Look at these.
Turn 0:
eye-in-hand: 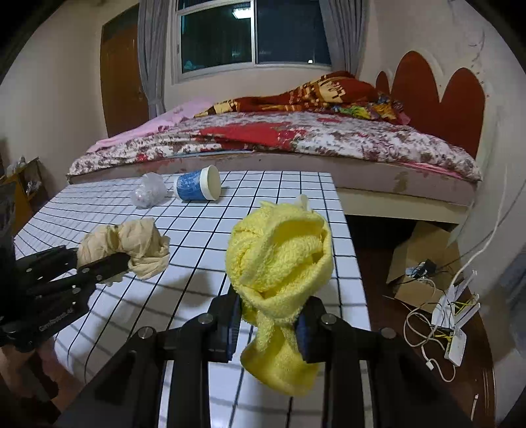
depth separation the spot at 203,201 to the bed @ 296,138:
0.128 m
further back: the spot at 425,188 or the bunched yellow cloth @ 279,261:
the spot at 425,188
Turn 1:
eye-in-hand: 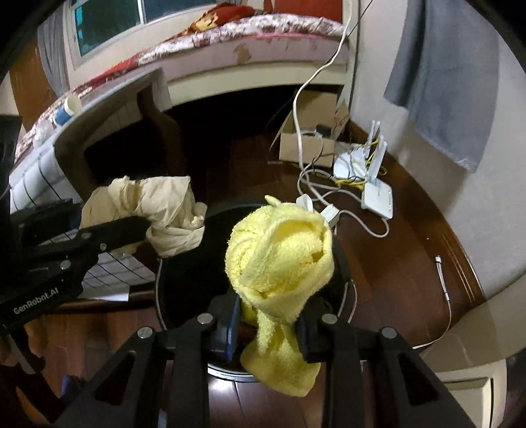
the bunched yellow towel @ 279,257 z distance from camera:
0.078 m
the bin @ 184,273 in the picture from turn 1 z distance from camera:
0.280 m
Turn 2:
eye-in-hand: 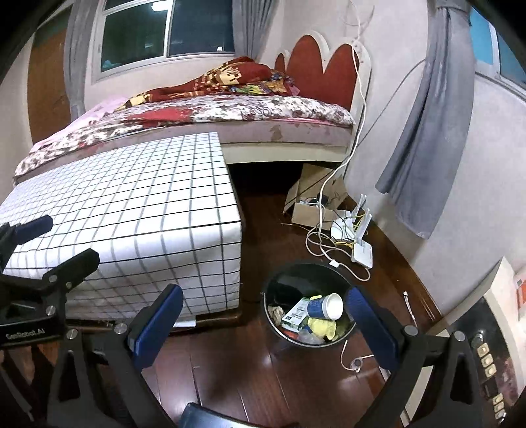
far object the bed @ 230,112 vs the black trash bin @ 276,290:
the bed
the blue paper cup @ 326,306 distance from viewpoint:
0.450 m
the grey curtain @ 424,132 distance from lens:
0.439 m
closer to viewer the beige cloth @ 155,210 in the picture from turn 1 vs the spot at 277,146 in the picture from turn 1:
the beige cloth @ 155,210 in the picture from turn 1
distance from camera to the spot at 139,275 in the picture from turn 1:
0.294 m
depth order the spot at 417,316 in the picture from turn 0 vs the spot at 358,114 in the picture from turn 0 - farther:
the spot at 358,114 in the picture from turn 0
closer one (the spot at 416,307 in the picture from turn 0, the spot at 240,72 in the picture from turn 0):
the spot at 416,307 in the picture from turn 0
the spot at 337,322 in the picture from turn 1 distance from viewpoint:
0.073 m
